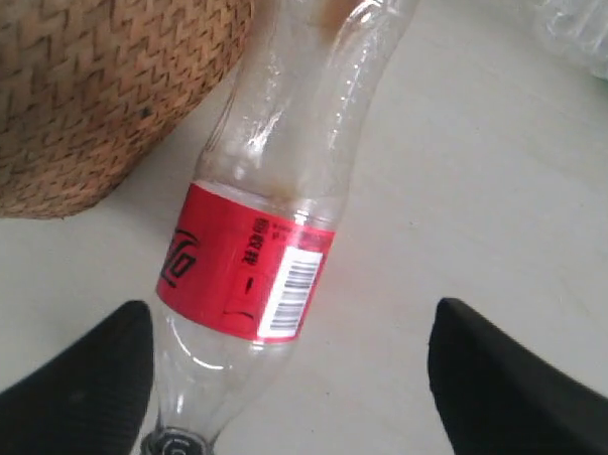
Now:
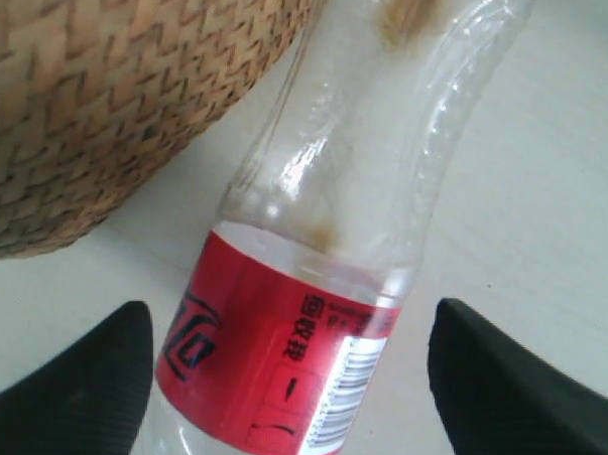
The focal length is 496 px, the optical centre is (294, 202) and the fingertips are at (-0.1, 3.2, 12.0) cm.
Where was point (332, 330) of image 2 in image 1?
[276, 242]
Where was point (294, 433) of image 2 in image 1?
[254, 317]
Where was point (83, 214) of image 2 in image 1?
[103, 176]
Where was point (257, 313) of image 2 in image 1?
[222, 233]
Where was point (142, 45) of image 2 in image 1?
[137, 51]
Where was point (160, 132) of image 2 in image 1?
[154, 112]
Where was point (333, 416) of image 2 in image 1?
[283, 307]
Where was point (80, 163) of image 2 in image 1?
[101, 132]
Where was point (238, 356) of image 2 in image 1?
[211, 264]
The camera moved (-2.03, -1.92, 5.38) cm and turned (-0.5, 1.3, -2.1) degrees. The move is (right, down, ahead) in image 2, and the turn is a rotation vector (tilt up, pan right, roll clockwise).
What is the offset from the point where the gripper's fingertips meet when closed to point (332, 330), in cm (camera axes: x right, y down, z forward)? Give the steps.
Same point in image 1: (276, 242)
Lens distortion: small
With the camera's turn undone = (276, 242) rotated by (0.5, -1.3, 2.1) degrees = (263, 237)
Disparity in y = 237 − 330 = -93 px
Pixels from centre = 237 − 202 = 35 px
Depth = (focal length × move down − pixels from centre × move ahead) / disparity = (496 × (-1.92) − 35 × 5.38) / (-93) = (-952.32 − 188.3) / (-93) = -1140.62 / (-93) = 12.3 cm
Right of the camera = (x − centre x) × depth / focal length = (332 − 294) × 12.3 / 496 = 0.9 cm
Down from the camera = (y − centre y) × depth / focal length = (330 − 202) × 12.3 / 496 = 3.2 cm
Offset = (right, down, depth) − fingertips = (0.9, 3.2, 12.3) − (-0.1, 3.2, 12.0) = (1.0, 0.0, 0.3) cm
Between the fingers? yes
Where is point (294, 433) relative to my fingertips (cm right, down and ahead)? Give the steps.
Same point in image 1: (254, 317)
Lens distortion: small
With the camera's turn undone = (254, 317) rotated by (0.5, -1.3, 2.1) degrees = (239, 311)
Disparity in y = 311 − 433 = -122 px
Pixels from centre = 311 − 202 = 109 px
Depth = (focal length × move down − pixels from centre × move ahead) / disparity = (496 × (-1.92) − 109 × 5.38) / (-122) = (-952.32 − 586.42) / (-122) = -1538.74 / (-122) = 12.6 cm
Right of the camera = (x − centre x) × depth / focal length = (294 − 294) × 12.6 / 496 = 0.0 cm
Down from the camera = (y − centre y) × depth / focal length = (433 − 202) × 12.6 / 496 = 5.9 cm
Offset = (right, down, depth) − fingertips = (0.0, 5.9, 12.6) − (-0.1, 3.2, 12.0) = (0.1, 2.7, 0.6) cm
Between the fingers? no
